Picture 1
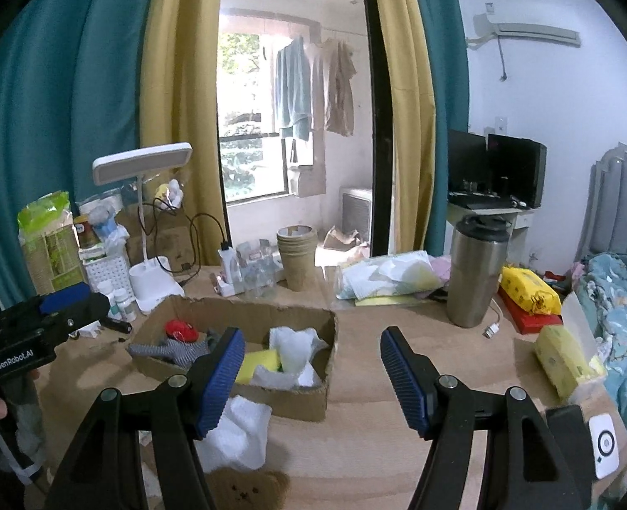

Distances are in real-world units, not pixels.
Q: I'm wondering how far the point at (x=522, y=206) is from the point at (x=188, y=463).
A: Roughly 178 cm.
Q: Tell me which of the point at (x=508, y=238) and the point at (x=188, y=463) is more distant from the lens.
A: The point at (x=508, y=238) is further.
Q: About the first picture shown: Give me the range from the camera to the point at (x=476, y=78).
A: The camera is 142 cm from the point at (x=476, y=78).
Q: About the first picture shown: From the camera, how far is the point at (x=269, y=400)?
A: 22 cm.
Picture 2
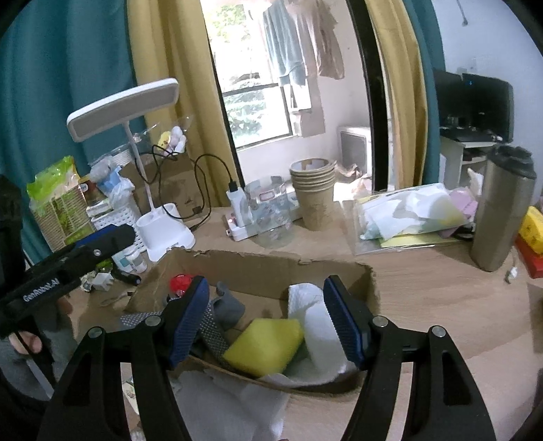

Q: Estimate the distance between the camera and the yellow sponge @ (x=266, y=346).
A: About 16 cm from the camera.
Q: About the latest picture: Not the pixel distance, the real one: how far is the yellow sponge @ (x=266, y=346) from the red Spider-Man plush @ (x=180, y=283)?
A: Looks like 15 cm.
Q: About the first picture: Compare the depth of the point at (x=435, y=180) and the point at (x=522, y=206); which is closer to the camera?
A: Should be the point at (x=435, y=180).
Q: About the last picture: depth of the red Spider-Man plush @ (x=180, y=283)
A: Maybe 26 cm.
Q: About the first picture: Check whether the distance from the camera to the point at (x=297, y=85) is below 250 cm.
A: yes
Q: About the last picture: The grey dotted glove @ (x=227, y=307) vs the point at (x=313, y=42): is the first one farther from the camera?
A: no
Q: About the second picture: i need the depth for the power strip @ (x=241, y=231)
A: 38 cm or so.
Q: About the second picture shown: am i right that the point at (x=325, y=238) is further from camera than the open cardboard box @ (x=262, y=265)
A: yes
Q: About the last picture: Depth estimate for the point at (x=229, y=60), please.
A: Its depth is about 169 cm.
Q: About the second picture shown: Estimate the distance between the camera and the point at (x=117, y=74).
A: It's about 40 cm away.
